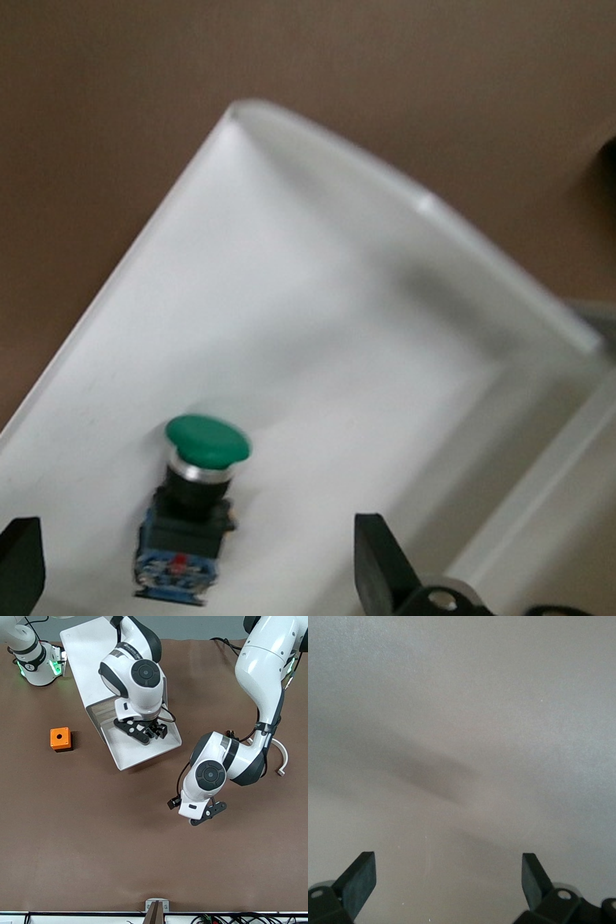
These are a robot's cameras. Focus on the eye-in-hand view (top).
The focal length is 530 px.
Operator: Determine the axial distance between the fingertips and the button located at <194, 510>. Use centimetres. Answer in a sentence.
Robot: The forward distance from the fingertips along the gripper's axis to the button located at <194, 510> is 7.0 cm.
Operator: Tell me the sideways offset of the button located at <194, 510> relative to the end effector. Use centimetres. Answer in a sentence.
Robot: Centering the tool tip on the button located at <194, 510> calls for a sideways translation of 0.6 cm left.
